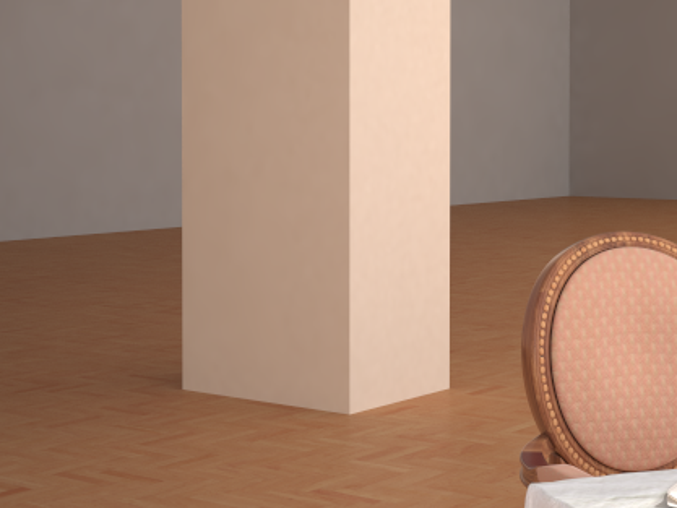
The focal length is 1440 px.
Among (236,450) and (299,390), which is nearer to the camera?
(236,450)

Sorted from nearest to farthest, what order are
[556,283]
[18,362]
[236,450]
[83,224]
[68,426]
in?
[556,283] → [236,450] → [68,426] → [18,362] → [83,224]

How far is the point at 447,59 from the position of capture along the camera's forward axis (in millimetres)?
5905

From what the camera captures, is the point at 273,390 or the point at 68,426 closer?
the point at 68,426

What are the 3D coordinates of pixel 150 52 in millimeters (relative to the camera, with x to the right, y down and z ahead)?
(-1930, -2080, 14960)

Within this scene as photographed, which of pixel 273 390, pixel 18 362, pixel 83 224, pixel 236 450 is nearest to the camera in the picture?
pixel 236 450

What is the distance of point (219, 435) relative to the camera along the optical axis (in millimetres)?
5211

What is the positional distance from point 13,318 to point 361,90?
357 centimetres

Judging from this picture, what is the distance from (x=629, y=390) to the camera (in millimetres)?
2281

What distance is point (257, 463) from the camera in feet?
15.7

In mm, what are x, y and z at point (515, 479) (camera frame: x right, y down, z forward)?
(553, 701, 4506)

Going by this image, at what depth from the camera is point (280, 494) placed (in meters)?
4.39

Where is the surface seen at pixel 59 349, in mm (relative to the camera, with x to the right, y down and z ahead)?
(-1349, 459, 7209)

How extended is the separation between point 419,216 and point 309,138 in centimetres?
58

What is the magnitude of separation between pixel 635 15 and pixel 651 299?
19113mm

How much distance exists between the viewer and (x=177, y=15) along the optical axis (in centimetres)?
1523

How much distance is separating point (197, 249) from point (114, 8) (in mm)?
9058

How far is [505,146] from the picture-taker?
20.2 metres

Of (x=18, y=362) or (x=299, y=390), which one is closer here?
(x=299, y=390)

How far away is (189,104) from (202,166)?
0.26 meters

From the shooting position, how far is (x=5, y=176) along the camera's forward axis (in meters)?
13.7

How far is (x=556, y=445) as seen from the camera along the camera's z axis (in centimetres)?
226

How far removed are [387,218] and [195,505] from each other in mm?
1729
